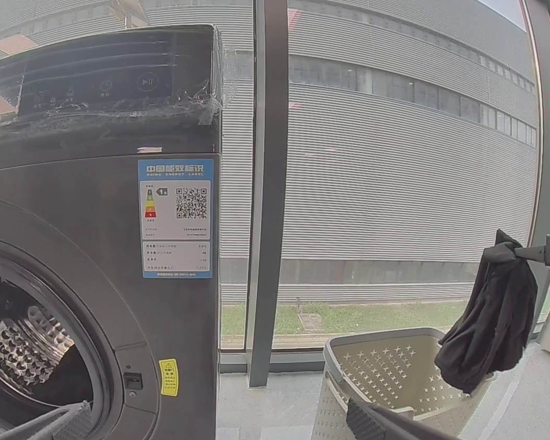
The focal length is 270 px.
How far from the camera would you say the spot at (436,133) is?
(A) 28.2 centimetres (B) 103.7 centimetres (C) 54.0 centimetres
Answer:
B
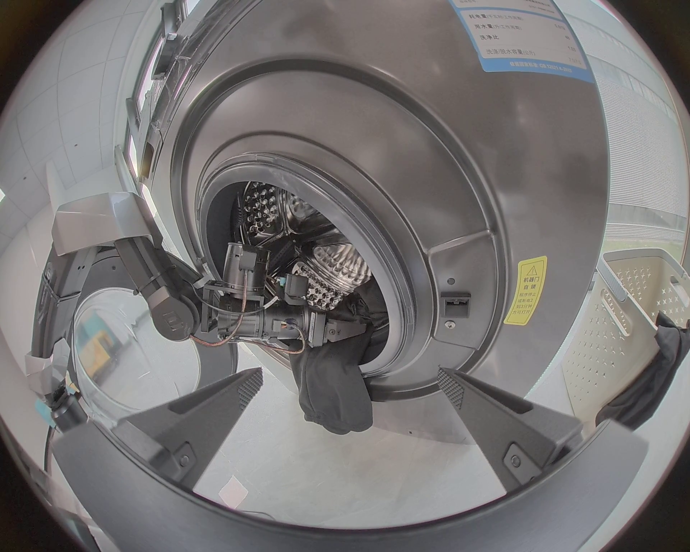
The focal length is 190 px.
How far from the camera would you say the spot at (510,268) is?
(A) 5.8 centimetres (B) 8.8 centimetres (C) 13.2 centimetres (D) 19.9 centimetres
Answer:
B
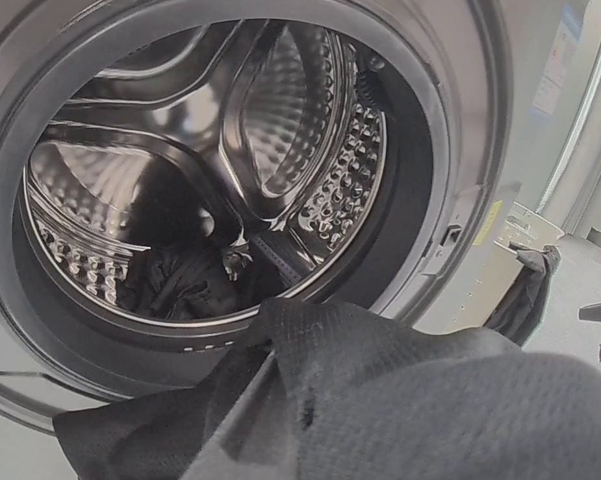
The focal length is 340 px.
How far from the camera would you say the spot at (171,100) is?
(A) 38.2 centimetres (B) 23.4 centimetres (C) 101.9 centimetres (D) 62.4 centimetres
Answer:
A
